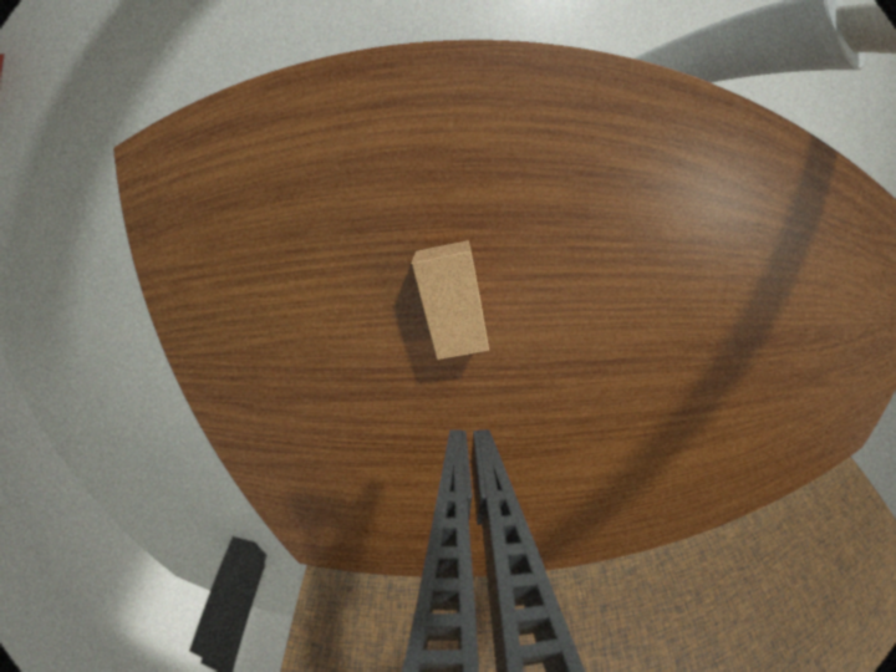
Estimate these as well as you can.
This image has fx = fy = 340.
Relative to the end effector, point <636, 514> falls on the right.
To line up with point <234, 123>, the gripper must shift left.
Aligning the claw with the box located at <451, 299> in the gripper frame takes 0.3 centimeters left and 1.8 centimeters up.
Moving straight along its axis, the tool tip reaches the level of point <234, 123> after 12.2 centimeters.
For a straight-on approach to point <154, 306>, shift the end effector 26.4 centimeters left and 0.9 centimeters up.
